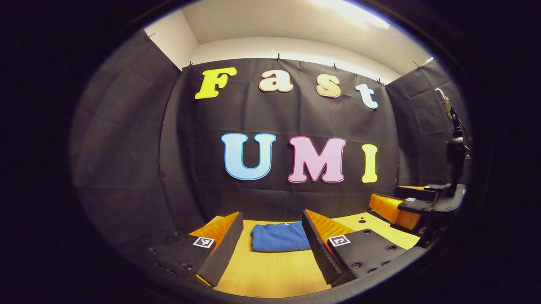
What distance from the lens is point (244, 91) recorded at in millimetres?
761

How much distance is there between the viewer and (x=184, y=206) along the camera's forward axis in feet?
2.248

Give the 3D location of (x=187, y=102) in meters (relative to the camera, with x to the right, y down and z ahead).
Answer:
(-0.576, -0.422, 0.760)

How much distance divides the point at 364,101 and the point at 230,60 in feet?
3.526

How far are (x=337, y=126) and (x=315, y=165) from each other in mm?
306

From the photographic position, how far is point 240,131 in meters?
0.755

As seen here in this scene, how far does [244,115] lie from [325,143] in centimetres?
50.7

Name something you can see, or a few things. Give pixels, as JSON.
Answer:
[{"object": "dark stand", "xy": [455, 147]}, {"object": "blue garment", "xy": [280, 237]}, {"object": "wooden table", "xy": [271, 274]}]

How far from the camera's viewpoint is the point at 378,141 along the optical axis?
2.333 feet

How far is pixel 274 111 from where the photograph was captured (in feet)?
2.493

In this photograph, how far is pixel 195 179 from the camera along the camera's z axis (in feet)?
2.474

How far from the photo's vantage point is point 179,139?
2.421 ft

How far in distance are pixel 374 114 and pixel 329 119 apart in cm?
40.7

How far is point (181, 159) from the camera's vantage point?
737mm

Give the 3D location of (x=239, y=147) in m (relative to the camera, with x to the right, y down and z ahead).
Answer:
(-0.171, -0.045, 0.753)
